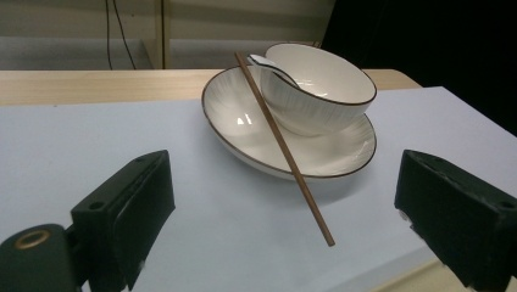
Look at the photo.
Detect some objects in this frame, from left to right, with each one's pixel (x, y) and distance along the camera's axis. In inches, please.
- white plate: [229, 106], 11.3 in
- spoon: [257, 60], 8.1 in
- white bowl: [332, 93], 11.6 in

